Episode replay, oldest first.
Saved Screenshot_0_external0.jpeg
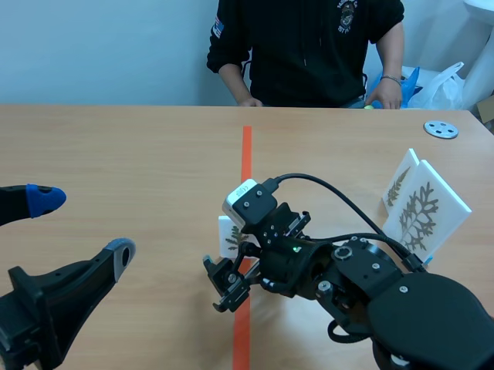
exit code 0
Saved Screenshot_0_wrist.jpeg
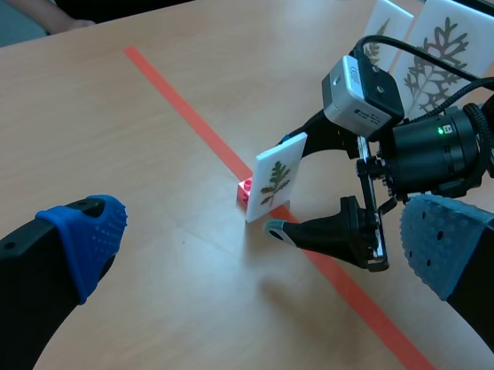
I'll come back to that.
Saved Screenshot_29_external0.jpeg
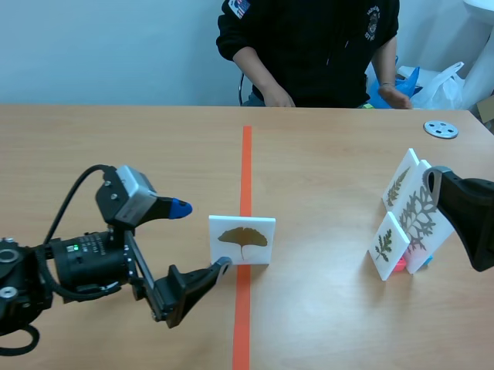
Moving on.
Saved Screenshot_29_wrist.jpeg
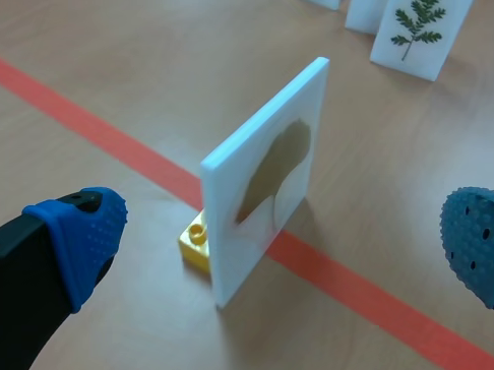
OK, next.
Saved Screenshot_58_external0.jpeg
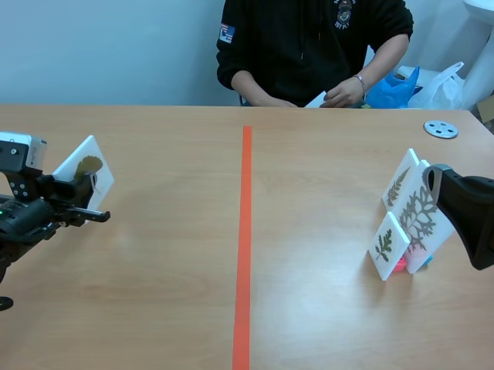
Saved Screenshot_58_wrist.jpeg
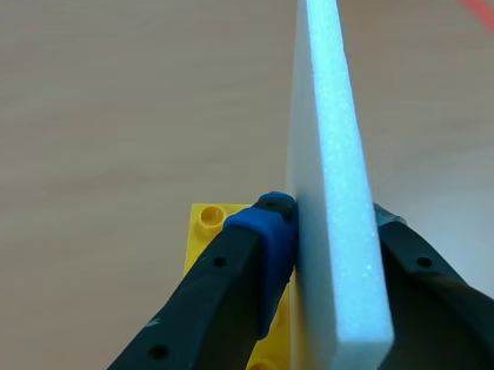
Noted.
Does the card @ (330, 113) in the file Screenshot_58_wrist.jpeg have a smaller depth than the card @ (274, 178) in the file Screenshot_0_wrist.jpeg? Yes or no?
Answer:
yes
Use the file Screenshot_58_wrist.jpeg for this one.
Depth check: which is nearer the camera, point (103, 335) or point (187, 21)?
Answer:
point (103, 335)
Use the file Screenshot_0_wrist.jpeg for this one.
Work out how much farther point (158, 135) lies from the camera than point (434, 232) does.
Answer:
0.329 metres
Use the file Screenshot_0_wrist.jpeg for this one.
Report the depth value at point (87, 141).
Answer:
0.409 metres
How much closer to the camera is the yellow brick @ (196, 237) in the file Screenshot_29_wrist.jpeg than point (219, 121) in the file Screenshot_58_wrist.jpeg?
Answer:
0.084 metres
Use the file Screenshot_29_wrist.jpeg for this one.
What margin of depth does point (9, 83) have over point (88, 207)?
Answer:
0.213 metres
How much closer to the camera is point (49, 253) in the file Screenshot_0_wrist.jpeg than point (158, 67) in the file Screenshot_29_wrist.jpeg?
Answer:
0.247 metres
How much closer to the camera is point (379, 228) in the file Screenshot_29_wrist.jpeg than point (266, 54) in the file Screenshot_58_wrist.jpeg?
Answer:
0.106 metres
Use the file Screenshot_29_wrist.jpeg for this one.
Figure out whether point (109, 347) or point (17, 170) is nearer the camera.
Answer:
point (109, 347)
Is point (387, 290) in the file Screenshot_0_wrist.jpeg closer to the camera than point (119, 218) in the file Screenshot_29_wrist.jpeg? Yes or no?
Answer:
no
